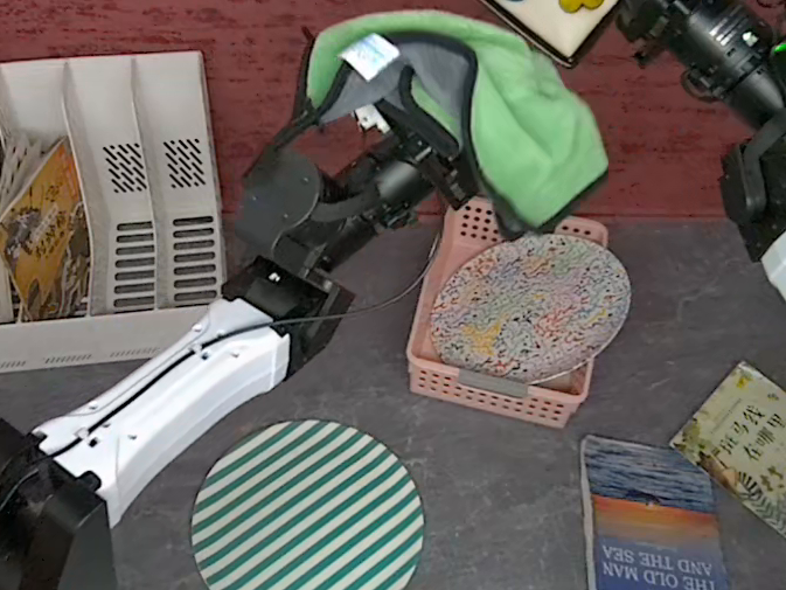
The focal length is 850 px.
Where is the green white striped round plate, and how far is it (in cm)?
(303, 528), 92.8 cm
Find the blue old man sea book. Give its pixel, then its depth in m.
(653, 511), 0.934 m
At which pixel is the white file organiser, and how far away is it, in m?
(46, 184), 0.977 m
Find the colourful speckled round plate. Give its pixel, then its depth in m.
(522, 307), 1.074 m
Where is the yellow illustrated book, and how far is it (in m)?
(46, 234), 1.004 m
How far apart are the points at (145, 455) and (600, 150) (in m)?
0.407
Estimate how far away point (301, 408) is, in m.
1.034
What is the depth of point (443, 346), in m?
1.078
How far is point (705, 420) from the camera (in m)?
1.017
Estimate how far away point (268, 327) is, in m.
0.587
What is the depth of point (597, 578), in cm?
87.7
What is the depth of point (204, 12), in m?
1.011
